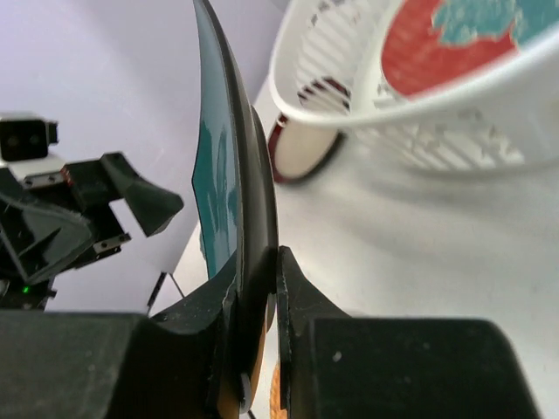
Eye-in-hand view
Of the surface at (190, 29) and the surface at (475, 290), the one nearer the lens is the surface at (475, 290).
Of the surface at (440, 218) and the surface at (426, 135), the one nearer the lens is the surface at (426, 135).
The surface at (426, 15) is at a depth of 399 mm.
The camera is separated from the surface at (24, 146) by 317 mm.
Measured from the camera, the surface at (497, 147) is 281 mm away.
